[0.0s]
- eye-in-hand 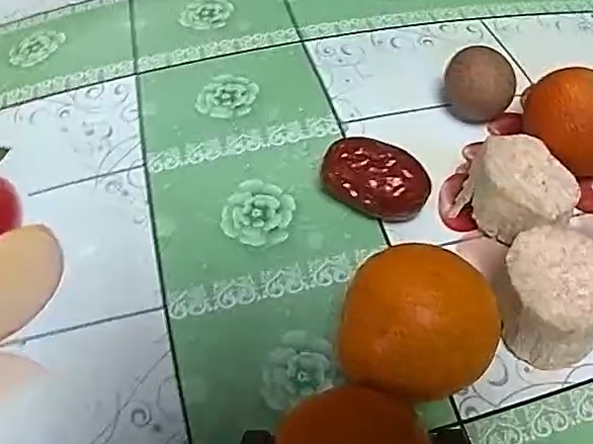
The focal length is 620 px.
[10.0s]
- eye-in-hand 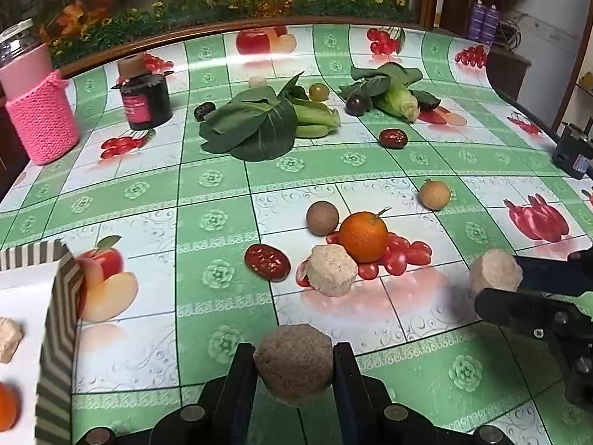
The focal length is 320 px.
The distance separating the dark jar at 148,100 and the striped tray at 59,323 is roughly 27 cm.
